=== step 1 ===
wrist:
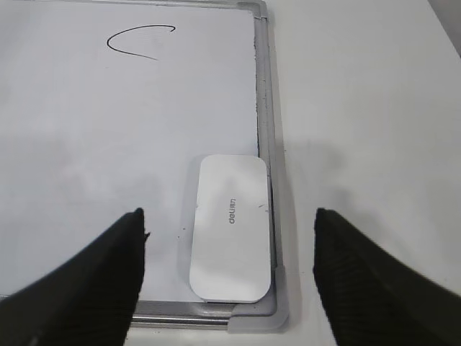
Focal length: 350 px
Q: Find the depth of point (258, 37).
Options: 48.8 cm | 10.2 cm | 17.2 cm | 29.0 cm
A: 48.8 cm
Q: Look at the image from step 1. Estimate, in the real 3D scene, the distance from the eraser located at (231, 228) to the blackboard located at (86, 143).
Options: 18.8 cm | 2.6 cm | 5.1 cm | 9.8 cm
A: 18.8 cm
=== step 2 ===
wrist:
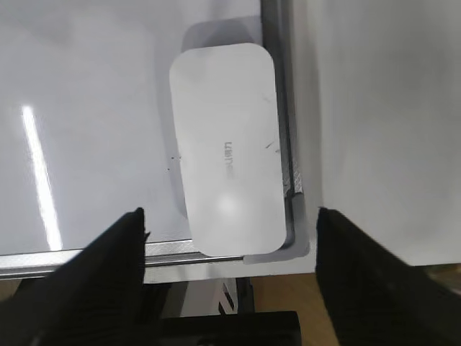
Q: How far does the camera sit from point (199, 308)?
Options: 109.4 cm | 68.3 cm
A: 68.3 cm
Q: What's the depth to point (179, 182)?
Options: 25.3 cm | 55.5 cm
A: 25.3 cm
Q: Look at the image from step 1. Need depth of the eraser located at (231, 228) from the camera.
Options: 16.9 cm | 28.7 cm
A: 28.7 cm
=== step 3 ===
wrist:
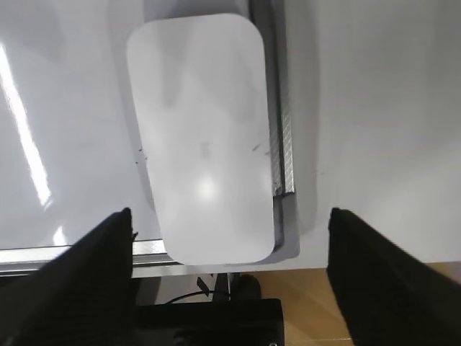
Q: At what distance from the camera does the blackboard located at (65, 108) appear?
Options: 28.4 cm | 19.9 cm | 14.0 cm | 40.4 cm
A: 19.9 cm
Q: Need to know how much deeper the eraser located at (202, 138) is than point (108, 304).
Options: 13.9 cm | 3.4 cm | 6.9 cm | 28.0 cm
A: 6.9 cm
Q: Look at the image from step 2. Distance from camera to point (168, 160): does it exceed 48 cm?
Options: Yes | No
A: No
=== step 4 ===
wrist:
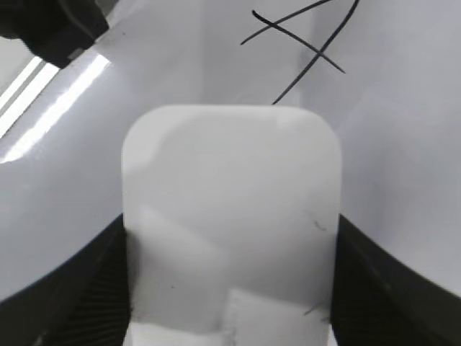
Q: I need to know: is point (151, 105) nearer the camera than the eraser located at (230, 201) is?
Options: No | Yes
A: No
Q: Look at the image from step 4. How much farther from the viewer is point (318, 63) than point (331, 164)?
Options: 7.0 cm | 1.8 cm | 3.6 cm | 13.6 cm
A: 13.6 cm
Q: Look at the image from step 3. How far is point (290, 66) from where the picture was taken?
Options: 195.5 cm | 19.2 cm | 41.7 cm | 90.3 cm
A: 19.2 cm
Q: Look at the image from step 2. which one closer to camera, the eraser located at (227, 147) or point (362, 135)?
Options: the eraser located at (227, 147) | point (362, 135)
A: the eraser located at (227, 147)
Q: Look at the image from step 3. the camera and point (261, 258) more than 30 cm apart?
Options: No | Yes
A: No
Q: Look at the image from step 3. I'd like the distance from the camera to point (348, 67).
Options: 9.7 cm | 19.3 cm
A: 19.3 cm
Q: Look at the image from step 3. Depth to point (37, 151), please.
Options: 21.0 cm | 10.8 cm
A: 21.0 cm
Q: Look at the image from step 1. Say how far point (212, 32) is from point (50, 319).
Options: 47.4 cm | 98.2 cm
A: 47.4 cm
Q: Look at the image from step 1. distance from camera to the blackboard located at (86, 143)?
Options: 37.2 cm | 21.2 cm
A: 37.2 cm
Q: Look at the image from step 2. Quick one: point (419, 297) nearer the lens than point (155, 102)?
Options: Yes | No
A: Yes
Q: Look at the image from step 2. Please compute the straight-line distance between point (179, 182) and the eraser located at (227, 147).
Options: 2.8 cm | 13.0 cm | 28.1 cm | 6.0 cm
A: 6.0 cm
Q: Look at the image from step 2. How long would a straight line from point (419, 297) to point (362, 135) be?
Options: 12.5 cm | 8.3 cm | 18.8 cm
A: 18.8 cm
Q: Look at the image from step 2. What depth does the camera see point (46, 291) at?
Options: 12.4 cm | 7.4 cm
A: 7.4 cm
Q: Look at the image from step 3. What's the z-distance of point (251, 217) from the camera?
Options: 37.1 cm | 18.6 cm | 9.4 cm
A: 18.6 cm
